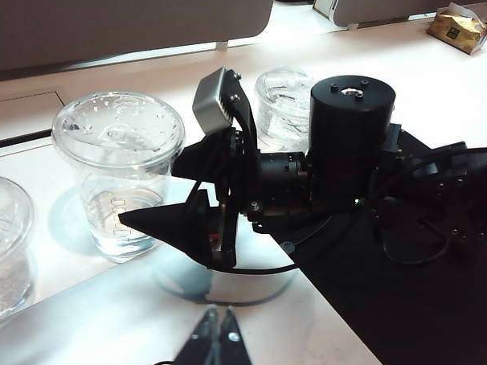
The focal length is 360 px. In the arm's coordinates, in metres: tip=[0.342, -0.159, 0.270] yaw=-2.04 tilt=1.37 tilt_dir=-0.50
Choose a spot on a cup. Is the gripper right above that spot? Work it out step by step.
Cup: pixel (119, 138)
Going straight down, the gripper lands: below the picture
Offset right in the picture ≈ -0.086 m
Offset up in the picture ≈ 0.182 m
Picture right, in the arm's axes = (cos(yaw), sin(yaw)) = (cos(-2.04), sin(-2.04)) = (-0.452, -0.892)
Picture up, in the arm's axes = (-sin(yaw), cos(yaw)) = (0.892, -0.452)
Move = offset right × picture right + offset up × picture up = -0.086 × (-0.452, -0.892) + 0.182 × (0.892, -0.452) = (0.201, -0.006) m
Goal = tip + move = (0.342, -0.159) + (0.201, -0.006) = (0.543, -0.165) m
Length of the move = √(0.201² + (-0.006)²) = 0.201 m
Lined up (within 0.02 m)? 0.201 ≥ 0.02, so no
